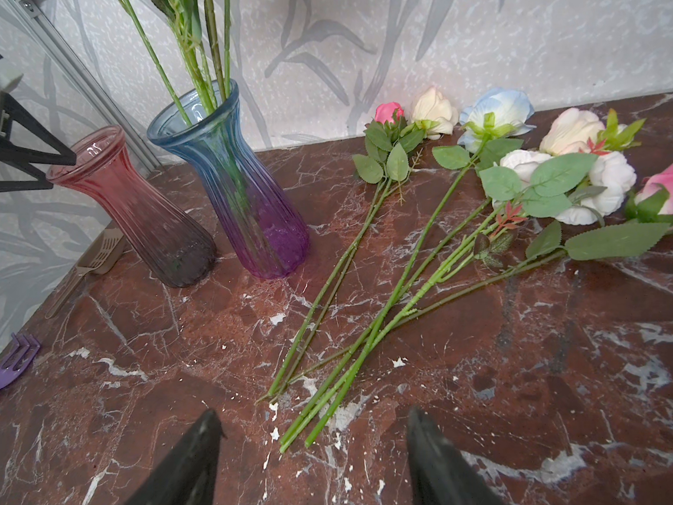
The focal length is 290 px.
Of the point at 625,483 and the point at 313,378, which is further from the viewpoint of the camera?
the point at 313,378

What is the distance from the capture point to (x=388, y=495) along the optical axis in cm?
24.5

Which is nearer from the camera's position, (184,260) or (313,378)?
(313,378)

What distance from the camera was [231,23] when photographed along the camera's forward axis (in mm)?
510

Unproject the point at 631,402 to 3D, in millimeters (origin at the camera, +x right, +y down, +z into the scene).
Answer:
(225, 108, 248)

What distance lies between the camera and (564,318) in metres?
0.296

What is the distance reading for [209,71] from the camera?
0.271m

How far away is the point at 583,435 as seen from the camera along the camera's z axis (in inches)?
9.54

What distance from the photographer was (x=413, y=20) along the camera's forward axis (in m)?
0.462

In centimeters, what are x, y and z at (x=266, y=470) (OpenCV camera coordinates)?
(-6.8, 19.7, 27.4)

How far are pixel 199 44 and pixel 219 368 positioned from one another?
1.067ft

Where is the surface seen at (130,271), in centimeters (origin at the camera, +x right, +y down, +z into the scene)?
(-39.4, 3.4, 52.0)

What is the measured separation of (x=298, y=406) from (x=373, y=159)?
33.2cm

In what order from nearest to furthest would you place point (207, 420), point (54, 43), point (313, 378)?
point (207, 420) → point (313, 378) → point (54, 43)

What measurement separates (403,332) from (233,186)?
23.9 centimetres

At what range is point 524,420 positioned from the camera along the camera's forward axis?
0.839 ft

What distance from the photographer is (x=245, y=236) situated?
1.160 ft

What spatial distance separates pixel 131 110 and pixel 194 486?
0.888 meters

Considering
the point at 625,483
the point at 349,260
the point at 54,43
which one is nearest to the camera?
the point at 625,483

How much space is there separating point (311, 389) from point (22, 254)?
696mm

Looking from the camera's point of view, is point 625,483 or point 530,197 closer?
point 625,483

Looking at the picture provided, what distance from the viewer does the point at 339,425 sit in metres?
0.284

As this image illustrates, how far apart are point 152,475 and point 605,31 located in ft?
2.082
